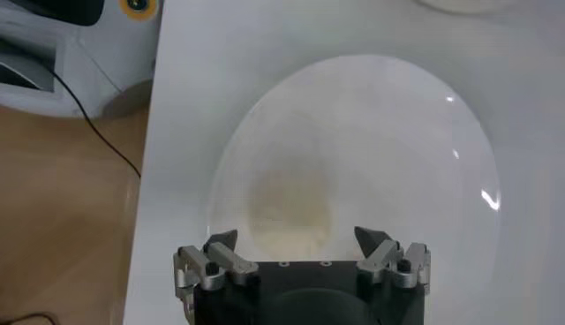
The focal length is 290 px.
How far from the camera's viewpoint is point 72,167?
935 mm

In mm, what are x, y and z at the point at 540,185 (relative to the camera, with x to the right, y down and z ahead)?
(316, 22, 355)

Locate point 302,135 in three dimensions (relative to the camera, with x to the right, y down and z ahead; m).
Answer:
(0.017, -0.031, 0.277)

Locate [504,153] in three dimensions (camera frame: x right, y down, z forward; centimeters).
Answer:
(26.1, -1.8, 34.2)

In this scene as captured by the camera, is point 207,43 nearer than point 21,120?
Yes

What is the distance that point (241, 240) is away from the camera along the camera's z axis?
0.892 ft

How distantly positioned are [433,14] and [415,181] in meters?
0.184

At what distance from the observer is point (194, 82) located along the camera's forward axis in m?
0.265

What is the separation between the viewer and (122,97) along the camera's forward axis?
2.523ft

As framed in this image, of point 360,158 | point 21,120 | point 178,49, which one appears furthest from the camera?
point 21,120

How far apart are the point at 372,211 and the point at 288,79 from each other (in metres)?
0.158

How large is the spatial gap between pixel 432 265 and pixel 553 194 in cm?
19.1

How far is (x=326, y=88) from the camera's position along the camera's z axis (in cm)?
27.4

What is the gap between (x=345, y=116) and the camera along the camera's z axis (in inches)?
11.26

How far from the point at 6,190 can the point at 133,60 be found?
0.617 m

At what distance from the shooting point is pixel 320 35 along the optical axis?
0.946ft

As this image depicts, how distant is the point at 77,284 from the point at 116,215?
0.260 m

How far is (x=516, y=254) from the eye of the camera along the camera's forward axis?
1.152ft

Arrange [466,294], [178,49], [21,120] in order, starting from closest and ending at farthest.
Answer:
[178,49] → [466,294] → [21,120]

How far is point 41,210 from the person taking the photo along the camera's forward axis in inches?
36.28

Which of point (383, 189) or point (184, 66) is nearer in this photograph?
point (184, 66)

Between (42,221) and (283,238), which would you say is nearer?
(283,238)

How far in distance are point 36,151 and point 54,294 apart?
46.8 cm
